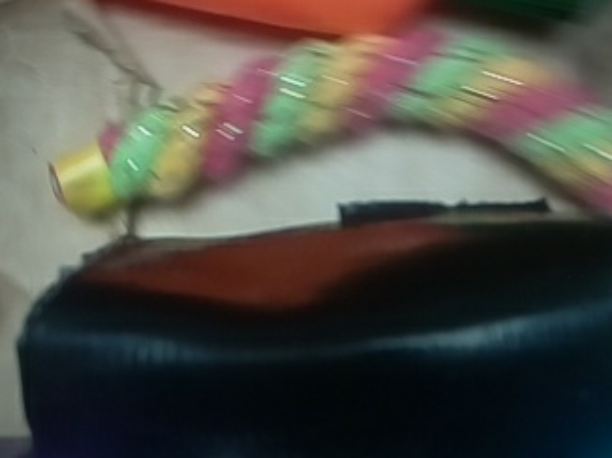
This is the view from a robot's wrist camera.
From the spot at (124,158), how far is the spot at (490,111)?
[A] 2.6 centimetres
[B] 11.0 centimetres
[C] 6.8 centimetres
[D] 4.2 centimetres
C
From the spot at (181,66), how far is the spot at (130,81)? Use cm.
1.1 centimetres
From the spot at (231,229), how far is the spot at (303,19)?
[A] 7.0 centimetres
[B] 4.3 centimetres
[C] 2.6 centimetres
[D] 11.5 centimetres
B
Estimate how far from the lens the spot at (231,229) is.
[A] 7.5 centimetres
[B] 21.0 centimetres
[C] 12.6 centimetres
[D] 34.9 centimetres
C
